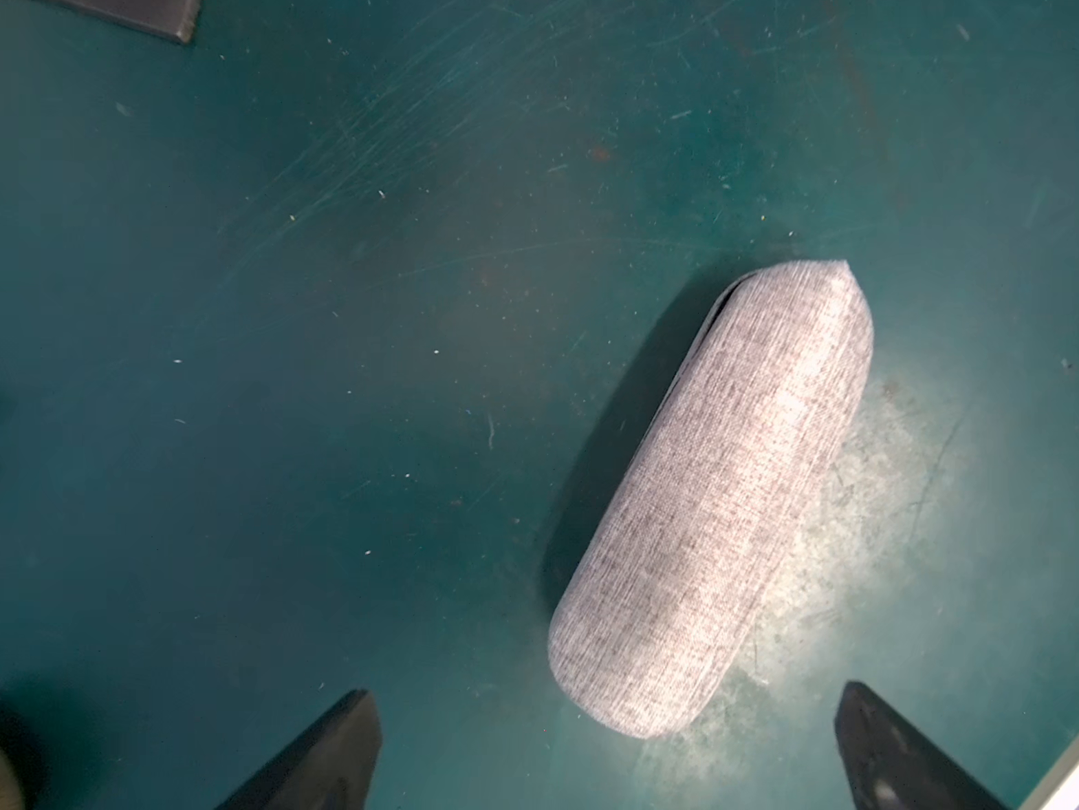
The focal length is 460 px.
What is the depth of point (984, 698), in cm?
18.5
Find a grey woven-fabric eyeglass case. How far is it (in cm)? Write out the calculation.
Location: (716, 499)
Endpoints: (600, 722), (837, 260)
Size in pixels = sqrt((837 - 600)**2 + (722 - 260)**2) = 519 px
True size ~ 16.2 cm
Depth = focal length * true size / size in pixels = 460 * 16.2 / 519 = 14.4 cm
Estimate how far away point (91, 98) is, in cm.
18.0
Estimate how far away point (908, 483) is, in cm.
18.2
